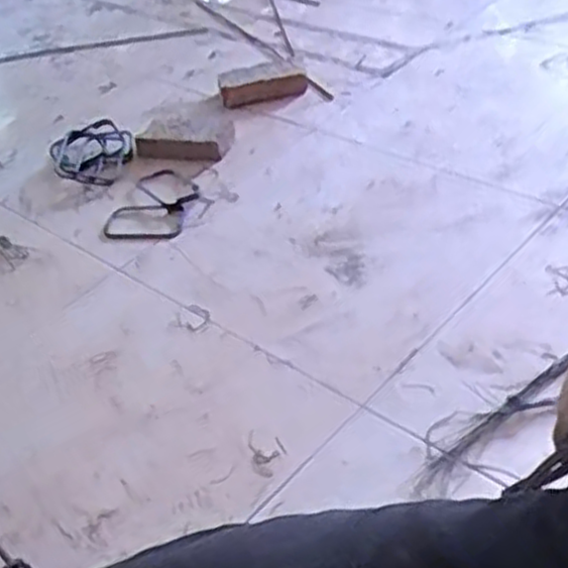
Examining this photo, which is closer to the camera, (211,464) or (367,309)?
(211,464)

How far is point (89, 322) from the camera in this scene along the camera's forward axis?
115.2cm

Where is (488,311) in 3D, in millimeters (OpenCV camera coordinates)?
(284, 39, 1111)

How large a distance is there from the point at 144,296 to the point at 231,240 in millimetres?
181

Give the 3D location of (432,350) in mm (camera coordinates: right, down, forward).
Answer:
(199, 90, 1068)

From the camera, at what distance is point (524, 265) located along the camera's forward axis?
1.165 meters

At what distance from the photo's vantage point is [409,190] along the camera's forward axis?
4.476ft

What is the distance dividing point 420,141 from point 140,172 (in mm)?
513

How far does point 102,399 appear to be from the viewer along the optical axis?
1.045m

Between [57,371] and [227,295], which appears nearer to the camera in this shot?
[57,371]

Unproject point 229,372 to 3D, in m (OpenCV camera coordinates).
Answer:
(-0.075, 0.122, 1.071)

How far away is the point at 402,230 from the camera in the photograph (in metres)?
1.280

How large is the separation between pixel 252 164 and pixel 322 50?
0.433 metres

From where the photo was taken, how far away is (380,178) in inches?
55.32

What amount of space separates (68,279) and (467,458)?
670 mm

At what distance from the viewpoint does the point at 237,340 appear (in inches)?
44.02

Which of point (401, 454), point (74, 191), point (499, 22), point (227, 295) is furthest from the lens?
point (499, 22)

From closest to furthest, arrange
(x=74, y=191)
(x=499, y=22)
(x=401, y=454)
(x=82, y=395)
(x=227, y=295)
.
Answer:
(x=401, y=454)
(x=82, y=395)
(x=227, y=295)
(x=74, y=191)
(x=499, y=22)

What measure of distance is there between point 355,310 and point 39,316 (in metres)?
0.462

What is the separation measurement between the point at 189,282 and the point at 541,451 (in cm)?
57.5

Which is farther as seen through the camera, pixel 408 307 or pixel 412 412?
pixel 408 307

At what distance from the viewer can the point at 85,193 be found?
142.9 cm

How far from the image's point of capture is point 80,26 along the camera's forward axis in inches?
77.17
